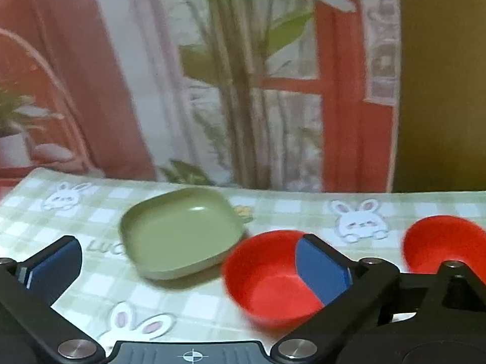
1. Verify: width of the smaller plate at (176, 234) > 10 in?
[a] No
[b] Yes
[a] No
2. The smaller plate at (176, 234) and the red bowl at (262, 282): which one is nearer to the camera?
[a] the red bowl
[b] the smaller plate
[a] the red bowl
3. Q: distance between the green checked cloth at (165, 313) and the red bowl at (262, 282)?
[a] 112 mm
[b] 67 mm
[a] 112 mm
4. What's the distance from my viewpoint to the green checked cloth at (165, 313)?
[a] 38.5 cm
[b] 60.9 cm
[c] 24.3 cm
[a] 38.5 cm
